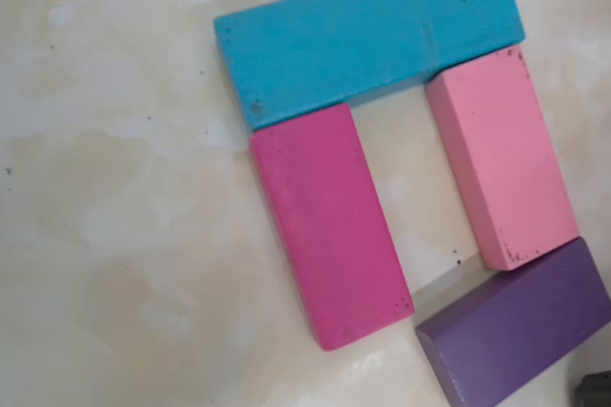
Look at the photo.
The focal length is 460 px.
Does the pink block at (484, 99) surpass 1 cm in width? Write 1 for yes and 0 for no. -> 1
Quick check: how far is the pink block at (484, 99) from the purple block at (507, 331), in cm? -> ~6.7 cm
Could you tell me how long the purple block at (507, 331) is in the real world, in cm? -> ~6.2 cm
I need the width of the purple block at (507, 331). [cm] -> ~3.1 cm
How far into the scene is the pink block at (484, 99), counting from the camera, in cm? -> ~14.0 cm
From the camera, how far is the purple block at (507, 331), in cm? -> ~14.3 cm
